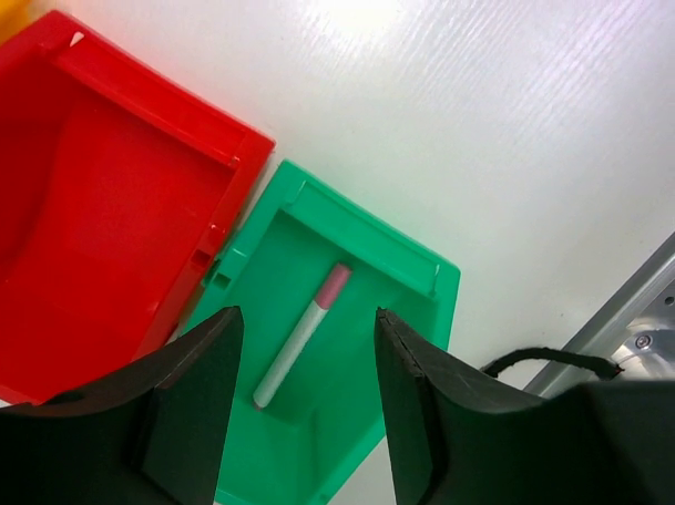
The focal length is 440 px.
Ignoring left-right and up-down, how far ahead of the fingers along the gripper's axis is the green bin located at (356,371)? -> about 1.9 in
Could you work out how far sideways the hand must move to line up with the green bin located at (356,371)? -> right: 1.1 in
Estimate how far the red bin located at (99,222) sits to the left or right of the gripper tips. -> left: 5.2 in
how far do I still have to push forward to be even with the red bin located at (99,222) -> about 4.4 in
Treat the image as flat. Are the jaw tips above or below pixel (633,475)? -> above
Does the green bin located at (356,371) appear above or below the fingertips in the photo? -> below
